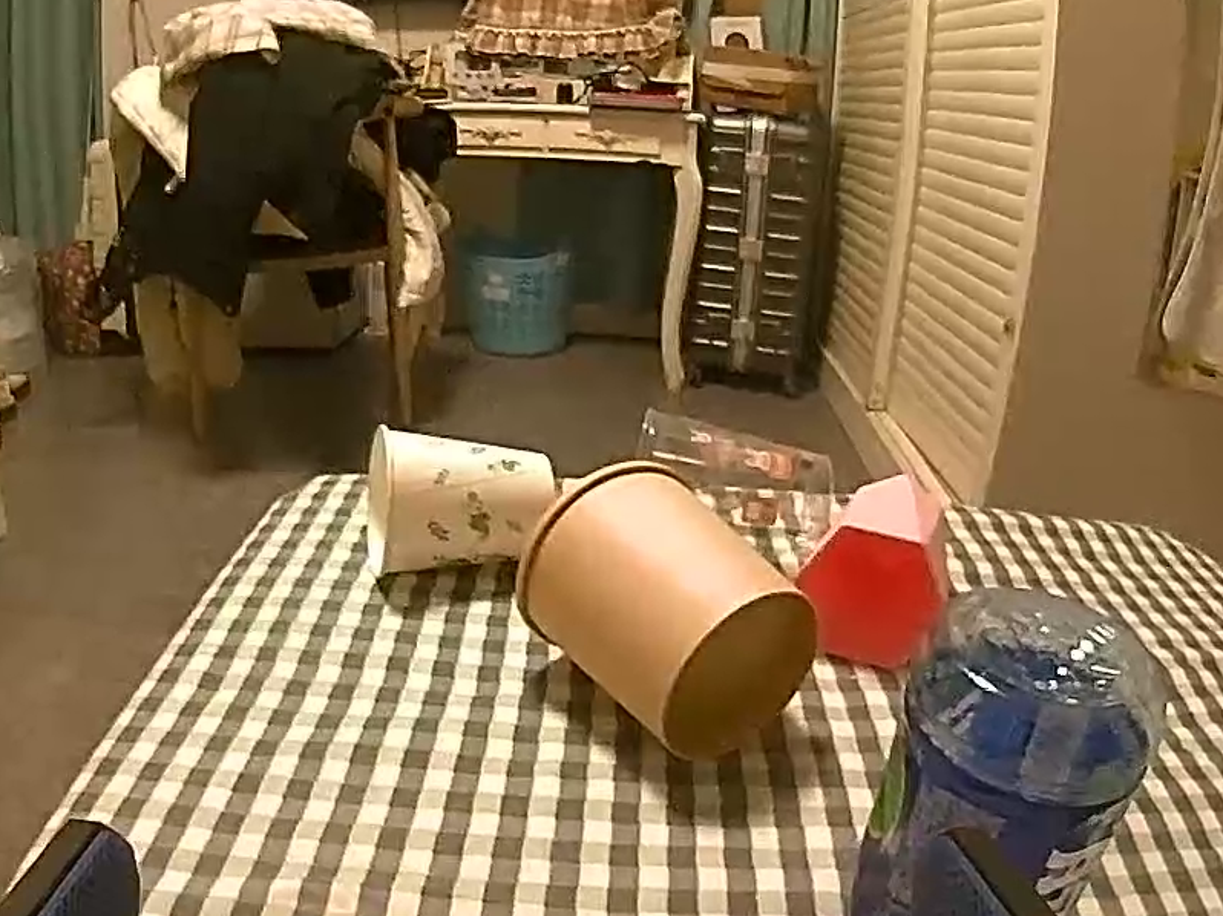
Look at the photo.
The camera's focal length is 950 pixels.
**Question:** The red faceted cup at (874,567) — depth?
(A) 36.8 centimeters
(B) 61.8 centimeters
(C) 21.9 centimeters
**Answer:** (A) 36.8 centimeters

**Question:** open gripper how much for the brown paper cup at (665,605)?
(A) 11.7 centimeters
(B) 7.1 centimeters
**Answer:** (B) 7.1 centimeters

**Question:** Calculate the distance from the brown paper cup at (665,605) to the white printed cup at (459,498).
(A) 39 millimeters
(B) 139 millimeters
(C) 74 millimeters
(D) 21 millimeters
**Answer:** (B) 139 millimeters

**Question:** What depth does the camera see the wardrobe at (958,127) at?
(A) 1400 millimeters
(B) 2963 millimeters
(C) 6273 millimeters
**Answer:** (A) 1400 millimeters

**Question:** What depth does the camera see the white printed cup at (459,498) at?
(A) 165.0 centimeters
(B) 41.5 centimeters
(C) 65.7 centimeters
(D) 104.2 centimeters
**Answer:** (B) 41.5 centimeters

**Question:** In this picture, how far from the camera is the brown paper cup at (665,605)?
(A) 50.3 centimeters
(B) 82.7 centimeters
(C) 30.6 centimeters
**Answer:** (C) 30.6 centimeters

